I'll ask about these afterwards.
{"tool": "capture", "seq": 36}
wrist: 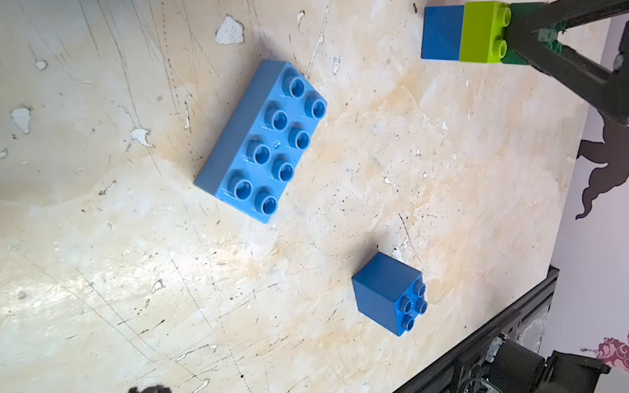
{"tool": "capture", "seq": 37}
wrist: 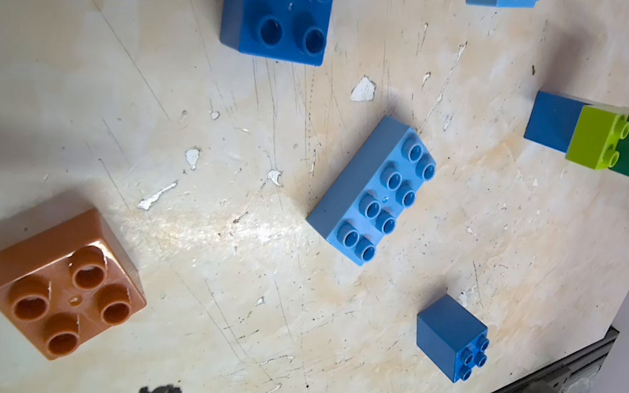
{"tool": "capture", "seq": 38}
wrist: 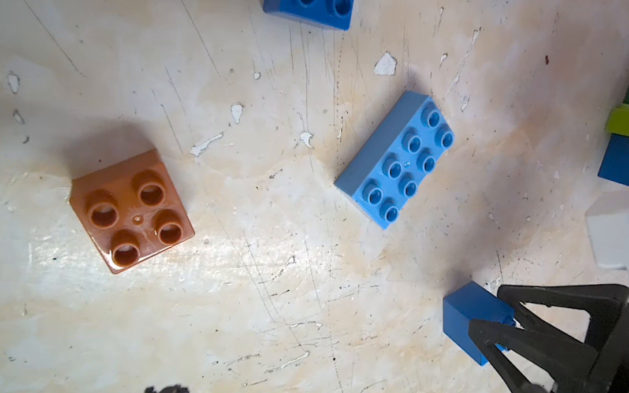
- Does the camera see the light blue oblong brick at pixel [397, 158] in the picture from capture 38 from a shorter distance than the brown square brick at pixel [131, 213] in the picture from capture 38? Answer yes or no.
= No
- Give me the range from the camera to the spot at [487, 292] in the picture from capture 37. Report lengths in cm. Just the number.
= 32.4
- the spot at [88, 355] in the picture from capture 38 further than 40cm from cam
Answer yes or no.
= No
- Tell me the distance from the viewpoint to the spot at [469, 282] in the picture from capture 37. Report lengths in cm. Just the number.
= 30.0
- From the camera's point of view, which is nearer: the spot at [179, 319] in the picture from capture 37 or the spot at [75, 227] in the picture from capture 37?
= spot at [75, 227] in the picture from capture 37
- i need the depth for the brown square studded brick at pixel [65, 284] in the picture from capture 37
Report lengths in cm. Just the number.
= 12.5
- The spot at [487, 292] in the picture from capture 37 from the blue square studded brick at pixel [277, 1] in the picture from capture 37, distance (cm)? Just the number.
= 29.1
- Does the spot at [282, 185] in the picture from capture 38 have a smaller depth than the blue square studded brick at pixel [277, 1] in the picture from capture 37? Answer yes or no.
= No
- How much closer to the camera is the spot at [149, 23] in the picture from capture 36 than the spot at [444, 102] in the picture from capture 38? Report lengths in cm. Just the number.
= 7.6
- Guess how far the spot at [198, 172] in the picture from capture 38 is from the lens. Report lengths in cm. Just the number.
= 17.2
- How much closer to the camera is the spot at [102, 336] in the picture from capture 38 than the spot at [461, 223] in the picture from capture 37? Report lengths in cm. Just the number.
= 8.8
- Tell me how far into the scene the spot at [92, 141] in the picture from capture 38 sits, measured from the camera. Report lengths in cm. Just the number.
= 15.1
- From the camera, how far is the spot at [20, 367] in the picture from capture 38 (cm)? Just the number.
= 16.5
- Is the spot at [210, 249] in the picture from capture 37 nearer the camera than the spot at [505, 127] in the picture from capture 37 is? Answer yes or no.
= Yes
